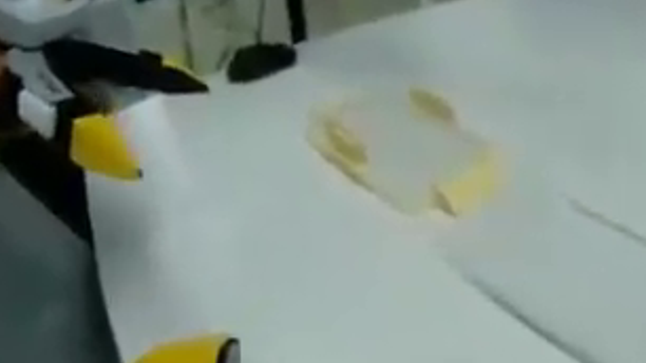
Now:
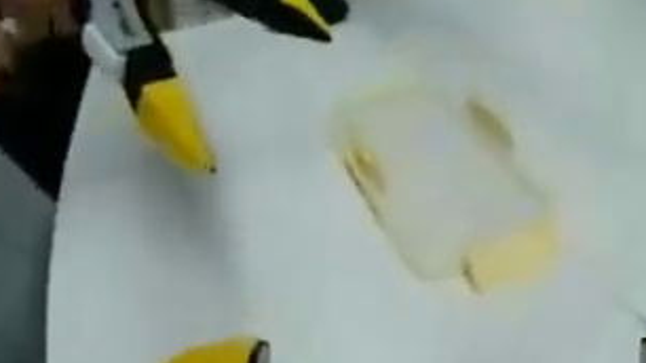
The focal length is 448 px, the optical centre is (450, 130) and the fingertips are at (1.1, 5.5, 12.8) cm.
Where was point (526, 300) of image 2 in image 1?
[491, 212]
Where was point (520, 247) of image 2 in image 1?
[477, 179]
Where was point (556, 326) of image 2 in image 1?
[519, 223]
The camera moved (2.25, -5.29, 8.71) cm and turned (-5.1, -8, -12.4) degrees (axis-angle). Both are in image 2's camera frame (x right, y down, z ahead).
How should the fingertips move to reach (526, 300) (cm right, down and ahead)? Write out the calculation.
Same point in image 1: (491, 212)
Lens distortion: too large to triangulate
Depth by eye ≈ 23.1 cm
Right of the camera ≈ 4.2 cm
Down from the camera ≈ 9.4 cm
From the fingertips = (right, down, depth) - fingertips = (4.2, 9.4, 23.1) - (1.1, 5.5, 12.8) = (3.1, 3.9, 10.3) cm
Is that point where the fingertips would close? no
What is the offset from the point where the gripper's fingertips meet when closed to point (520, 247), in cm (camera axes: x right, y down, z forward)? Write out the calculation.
Same point in image 1: (477, 179)
Lens distortion: small
Without the rotation = (477, 179) rotated by (5.1, 8, 12.4) degrees = (533, 151)
Disparity in y = 151 - 247 = -96 px
Pixels from centre = 151 - 130 = 21 px
Depth = (focal length * move down - pixels from centre * move ahead) / disparity = (448 * (-5.29) - 21 * 8.71) / (-96) = (-2369.92 - 182.91) / (-96) = -2552.83 / (-96) = 26.6 cm
Right of the camera ≈ 4.3 cm
Down from the camera ≈ 7.2 cm
From the fingertips = (right, down, depth) - fingertips = (4.3, 7.2, 26.6) - (1.1, 5.5, 12.8) = (3.2, 1.7, 13.8) cm
Is that point where the fingertips would close? no
